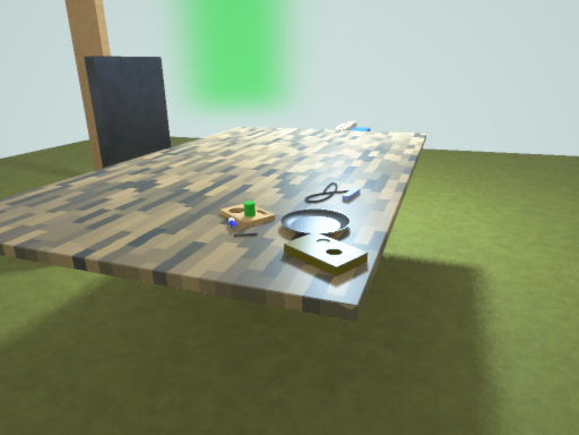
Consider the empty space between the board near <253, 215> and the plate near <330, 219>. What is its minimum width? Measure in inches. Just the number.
1.1

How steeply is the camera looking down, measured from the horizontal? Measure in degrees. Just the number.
20

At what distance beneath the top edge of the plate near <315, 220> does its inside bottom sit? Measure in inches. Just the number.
0.4

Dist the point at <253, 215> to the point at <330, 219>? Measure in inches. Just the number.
7.3

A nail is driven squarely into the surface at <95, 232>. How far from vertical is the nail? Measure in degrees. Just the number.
0

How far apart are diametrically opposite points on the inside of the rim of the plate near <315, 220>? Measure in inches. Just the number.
6.2

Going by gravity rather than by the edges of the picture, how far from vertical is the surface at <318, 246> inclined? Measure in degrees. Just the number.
87

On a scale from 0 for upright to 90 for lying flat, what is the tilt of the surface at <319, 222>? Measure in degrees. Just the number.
90

